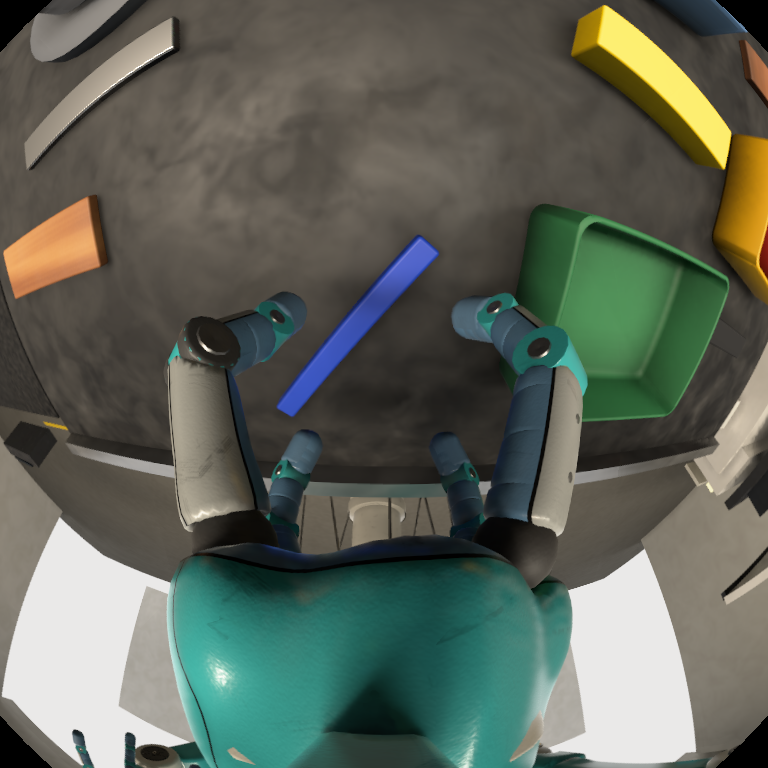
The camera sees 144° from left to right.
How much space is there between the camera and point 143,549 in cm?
320.4

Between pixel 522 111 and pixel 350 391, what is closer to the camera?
pixel 522 111

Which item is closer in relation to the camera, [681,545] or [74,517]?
[681,545]

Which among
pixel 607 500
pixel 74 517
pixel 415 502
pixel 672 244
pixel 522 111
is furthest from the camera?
pixel 74 517

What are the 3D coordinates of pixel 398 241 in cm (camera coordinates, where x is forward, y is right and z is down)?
(14.3, 0.7, -7.2)

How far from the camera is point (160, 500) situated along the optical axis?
2.11 m

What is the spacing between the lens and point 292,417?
214 millimetres

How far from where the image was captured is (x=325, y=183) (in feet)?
0.41

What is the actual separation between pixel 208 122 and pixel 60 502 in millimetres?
6358

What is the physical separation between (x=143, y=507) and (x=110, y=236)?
133.61 inches

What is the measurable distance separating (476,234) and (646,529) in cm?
536.6

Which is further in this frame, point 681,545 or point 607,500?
point 681,545

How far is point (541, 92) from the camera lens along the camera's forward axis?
0.291 feet

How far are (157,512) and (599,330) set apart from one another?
11.351 ft

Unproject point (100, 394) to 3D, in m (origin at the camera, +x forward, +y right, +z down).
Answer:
(0.201, -0.268, 0.010)

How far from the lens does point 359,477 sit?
23.5cm

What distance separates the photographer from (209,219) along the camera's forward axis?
130 millimetres

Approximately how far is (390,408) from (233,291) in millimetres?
127

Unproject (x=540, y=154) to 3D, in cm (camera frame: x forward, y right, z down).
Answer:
(11.1, 8.0, -11.8)

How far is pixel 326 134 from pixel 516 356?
5.24 inches

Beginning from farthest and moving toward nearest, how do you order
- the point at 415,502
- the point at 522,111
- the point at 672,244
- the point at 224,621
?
the point at 415,502 > the point at 672,244 > the point at 522,111 > the point at 224,621

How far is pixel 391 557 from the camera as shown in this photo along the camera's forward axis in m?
0.03

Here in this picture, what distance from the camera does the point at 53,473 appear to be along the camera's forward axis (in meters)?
2.17
